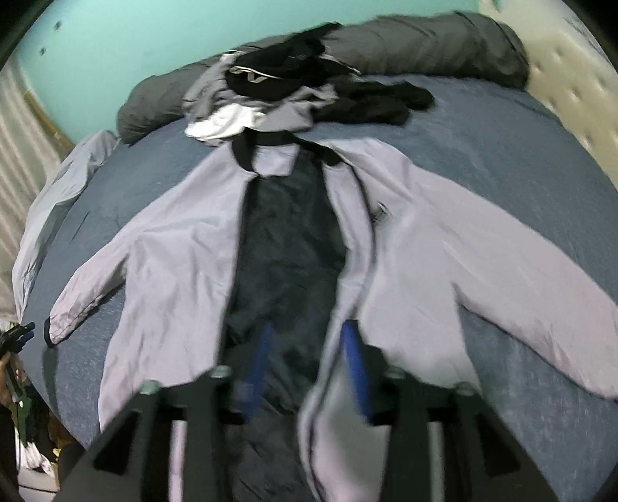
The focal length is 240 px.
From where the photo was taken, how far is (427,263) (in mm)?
233

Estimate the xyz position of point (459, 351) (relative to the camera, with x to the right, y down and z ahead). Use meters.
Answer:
(0.135, 0.087, 0.173)

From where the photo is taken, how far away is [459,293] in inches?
8.34

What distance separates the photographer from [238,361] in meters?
0.080

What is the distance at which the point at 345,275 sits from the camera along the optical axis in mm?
262

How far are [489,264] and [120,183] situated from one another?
100.6 cm

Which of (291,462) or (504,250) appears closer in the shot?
(291,462)

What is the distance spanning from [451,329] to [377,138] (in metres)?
0.385

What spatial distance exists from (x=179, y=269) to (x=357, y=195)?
0.266 meters

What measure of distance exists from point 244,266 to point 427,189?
10.54 inches

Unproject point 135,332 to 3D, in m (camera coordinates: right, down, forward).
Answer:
(-0.256, 0.115, 0.277)

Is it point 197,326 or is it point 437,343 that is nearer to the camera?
point 437,343

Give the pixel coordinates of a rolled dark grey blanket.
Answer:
(425, 46)

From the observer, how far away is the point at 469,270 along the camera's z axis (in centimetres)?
21.3

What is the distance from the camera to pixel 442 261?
227 millimetres

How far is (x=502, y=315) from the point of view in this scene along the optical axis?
0.182 m

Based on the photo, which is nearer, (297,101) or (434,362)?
(434,362)

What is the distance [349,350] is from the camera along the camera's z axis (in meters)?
0.092
